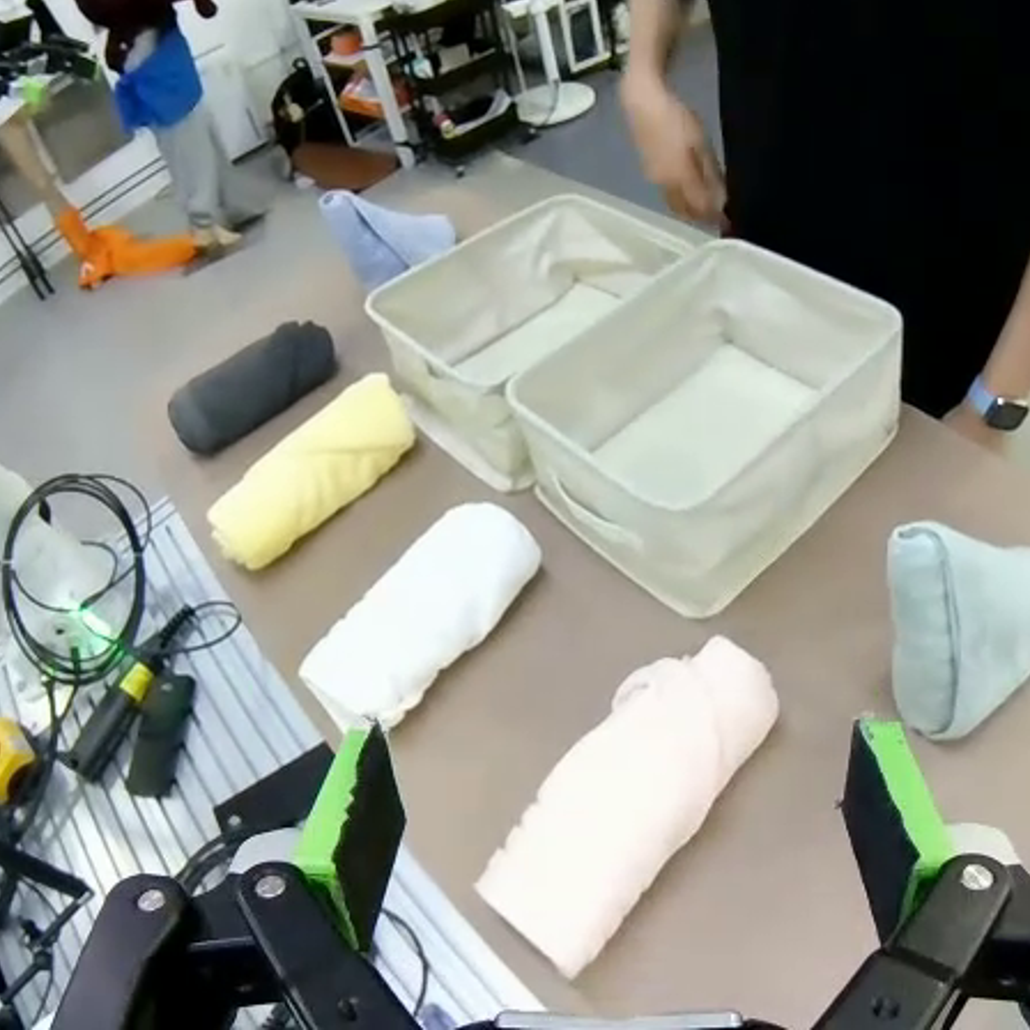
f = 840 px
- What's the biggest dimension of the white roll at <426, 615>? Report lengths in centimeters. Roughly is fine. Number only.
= 21
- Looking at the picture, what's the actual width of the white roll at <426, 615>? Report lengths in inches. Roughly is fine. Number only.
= 4
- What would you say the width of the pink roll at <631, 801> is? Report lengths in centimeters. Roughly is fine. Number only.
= 10
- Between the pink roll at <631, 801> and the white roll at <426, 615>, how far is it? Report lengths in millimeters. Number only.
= 223
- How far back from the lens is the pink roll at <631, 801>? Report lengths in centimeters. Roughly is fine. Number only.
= 50
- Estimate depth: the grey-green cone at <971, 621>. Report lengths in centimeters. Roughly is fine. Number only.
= 48
